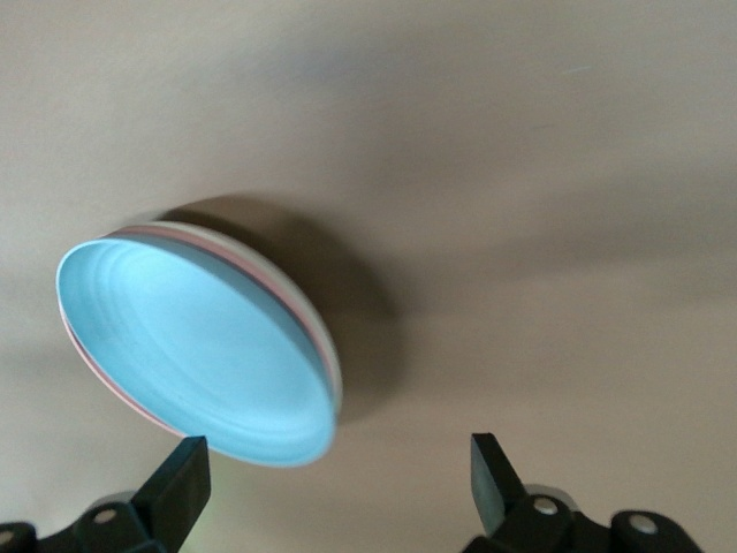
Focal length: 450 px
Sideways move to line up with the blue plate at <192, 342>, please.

My estimate is 4.6 in to the left.

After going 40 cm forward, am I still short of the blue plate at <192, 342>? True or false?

false

